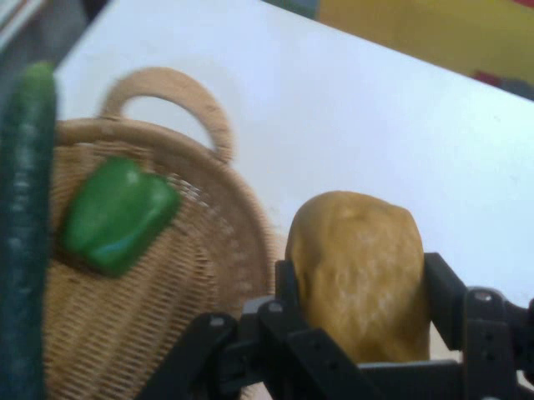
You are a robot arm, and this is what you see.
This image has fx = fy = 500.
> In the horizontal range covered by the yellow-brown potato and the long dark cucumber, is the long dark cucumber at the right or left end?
left
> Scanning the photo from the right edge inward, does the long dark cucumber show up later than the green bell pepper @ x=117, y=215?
yes
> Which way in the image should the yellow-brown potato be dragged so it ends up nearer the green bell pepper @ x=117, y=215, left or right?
left
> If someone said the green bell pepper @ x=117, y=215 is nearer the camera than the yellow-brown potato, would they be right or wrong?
wrong
